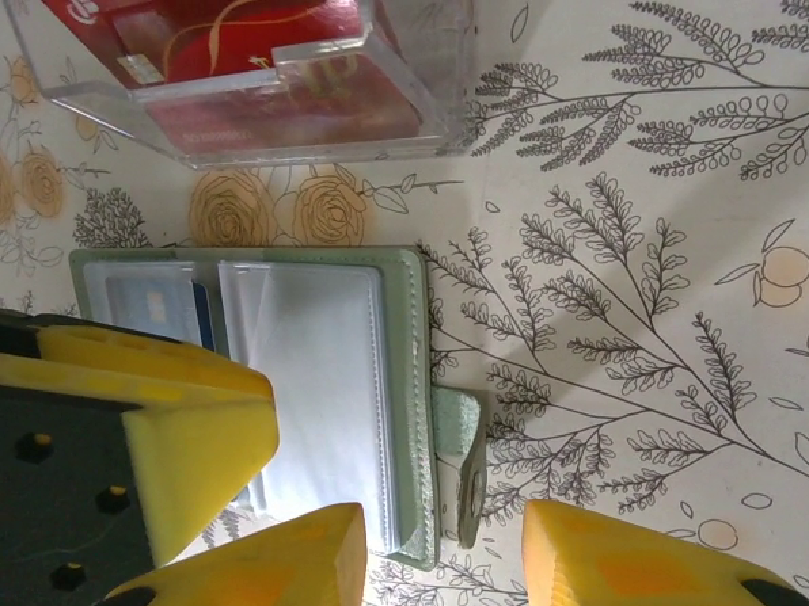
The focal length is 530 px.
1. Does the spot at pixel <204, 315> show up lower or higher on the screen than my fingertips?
The spot at pixel <204, 315> is higher in the photo.
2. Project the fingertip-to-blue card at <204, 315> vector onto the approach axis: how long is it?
Around 101 millimeters to go.
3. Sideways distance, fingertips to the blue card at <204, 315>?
Something like 83 millimeters left.
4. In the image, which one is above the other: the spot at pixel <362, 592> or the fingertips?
The fingertips appear above the spot at pixel <362, 592> in the image.
